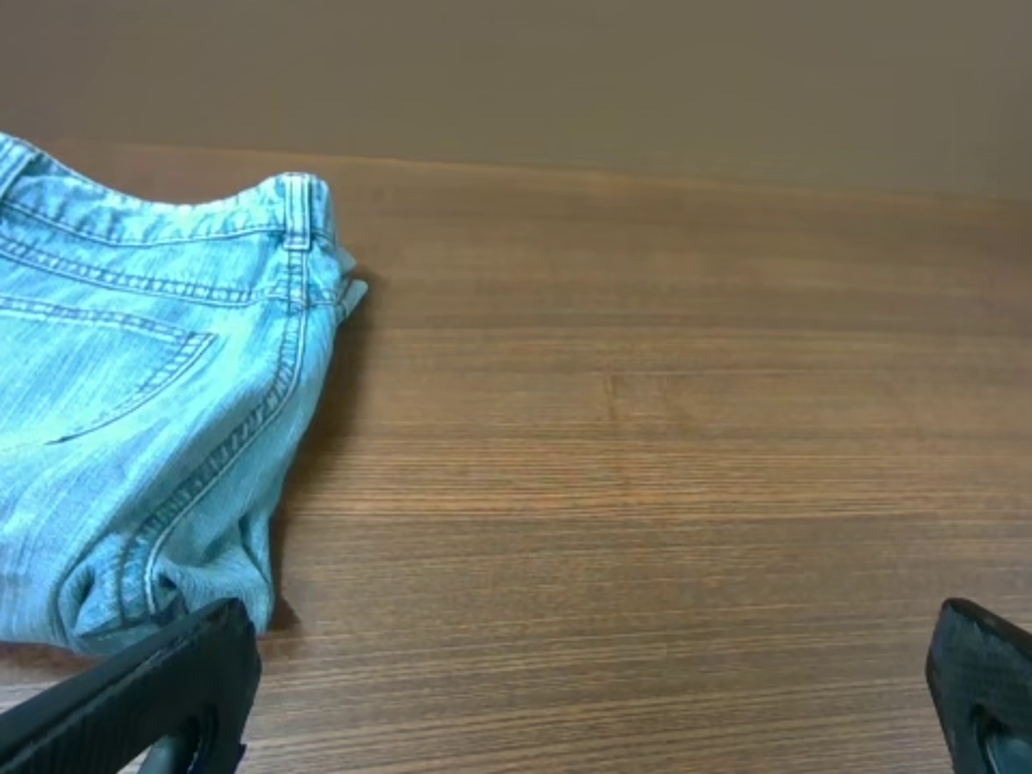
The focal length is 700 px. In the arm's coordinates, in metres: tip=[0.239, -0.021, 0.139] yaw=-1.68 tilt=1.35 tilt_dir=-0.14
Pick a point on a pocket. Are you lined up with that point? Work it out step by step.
Pocket: at (31, 368)
Spot straight below the gripper: below the picture
Error right in the picture ~ -0.222 m
Error up in the picture ~ 0.172 m
Picture right, in the arm's axes = (cos(yaw), sin(yaw)) = (cos(-1.68), sin(-1.68)) = (-0.109, -0.994)
Picture up, in the arm's axes = (-sin(yaw), cos(yaw)) = (0.994, -0.109)
Move = error right * picture right + error up * picture up = -0.222 * (-0.109, -0.994) + 0.172 * (0.994, -0.109) = (0.195, 0.202) m
New position = tip + move = (0.239, -0.021) + (0.195, 0.202) = (0.434, 0.181) m
Distance to move = sqrt(0.195**2 + 0.202**2) = 0.281 m
Lined up (within 0.02 m)? 0.281 >= 0.02, so no
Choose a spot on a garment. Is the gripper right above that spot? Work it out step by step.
Garment: at (127, 319)
Spot straight below the gripper: below the picture
Error right in the picture ~ -0.206 m
Error up in the picture ~ 0.214 m
Picture right, in the arm's axes = (cos(yaw), sin(yaw)) = (cos(-1.68), sin(-1.68)) = (-0.109, -0.994)
Picture up, in the arm's axes = (-sin(yaw), cos(yaw)) = (0.994, -0.109)
Move = error right * picture right + error up * picture up = -0.206 * (-0.109, -0.994) + 0.214 * (0.994, -0.109) = (0.235, 0.181) m
New position = tip + move = (0.239, -0.021) + (0.235, 0.181) = (0.474, 0.160) m
Distance to move = sqrt(0.235**2 + 0.181**2) = 0.297 m
Lined up (within 0.02 m)? 0.297 >= 0.02, so no
